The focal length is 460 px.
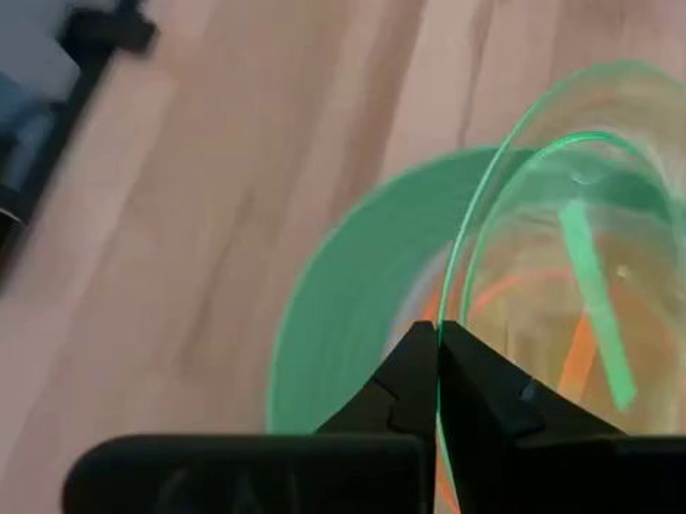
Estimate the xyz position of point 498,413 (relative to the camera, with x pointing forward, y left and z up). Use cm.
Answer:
(6.2, -2.1, -2.2)

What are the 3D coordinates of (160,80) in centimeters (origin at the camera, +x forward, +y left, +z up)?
(31.5, 11.9, 11.6)

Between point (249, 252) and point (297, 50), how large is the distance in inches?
5.72

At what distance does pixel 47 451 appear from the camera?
0.247 meters

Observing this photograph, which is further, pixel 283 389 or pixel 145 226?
pixel 145 226

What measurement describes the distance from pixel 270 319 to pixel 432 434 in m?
0.210

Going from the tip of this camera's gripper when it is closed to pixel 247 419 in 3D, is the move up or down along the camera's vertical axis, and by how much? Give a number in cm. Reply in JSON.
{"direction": "down", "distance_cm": 6.6}

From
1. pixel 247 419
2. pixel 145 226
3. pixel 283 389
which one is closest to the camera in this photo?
pixel 283 389

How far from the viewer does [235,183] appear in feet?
0.946

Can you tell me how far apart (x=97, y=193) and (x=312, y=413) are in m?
0.187

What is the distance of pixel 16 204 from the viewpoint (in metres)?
0.276

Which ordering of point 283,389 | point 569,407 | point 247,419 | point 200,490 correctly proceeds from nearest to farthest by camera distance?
point 200,490 → point 569,407 → point 283,389 → point 247,419

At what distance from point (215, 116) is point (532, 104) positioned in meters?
0.205

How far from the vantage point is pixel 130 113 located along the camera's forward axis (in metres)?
0.308

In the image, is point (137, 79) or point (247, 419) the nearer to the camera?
point (247, 419)

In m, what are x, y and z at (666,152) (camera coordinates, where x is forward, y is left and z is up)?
(0.278, -0.209, 0.068)

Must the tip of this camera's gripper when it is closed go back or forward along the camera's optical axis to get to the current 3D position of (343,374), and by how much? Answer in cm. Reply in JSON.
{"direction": "forward", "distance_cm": 12.7}

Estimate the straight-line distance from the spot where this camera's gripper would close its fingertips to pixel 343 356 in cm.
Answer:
13.4

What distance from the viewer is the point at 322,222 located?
0.912ft

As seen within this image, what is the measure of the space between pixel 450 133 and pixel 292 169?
0.103 m

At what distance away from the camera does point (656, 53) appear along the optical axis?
0.303 metres

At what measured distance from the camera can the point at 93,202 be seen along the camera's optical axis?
0.947ft

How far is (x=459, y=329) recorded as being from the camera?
98mm

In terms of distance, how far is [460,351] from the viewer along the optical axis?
8.5 cm

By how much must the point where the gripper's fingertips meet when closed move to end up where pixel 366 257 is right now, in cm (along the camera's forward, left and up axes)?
(13.2, 0.9, 1.9)

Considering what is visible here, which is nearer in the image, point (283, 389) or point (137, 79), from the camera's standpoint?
point (283, 389)

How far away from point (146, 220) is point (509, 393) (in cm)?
26.1
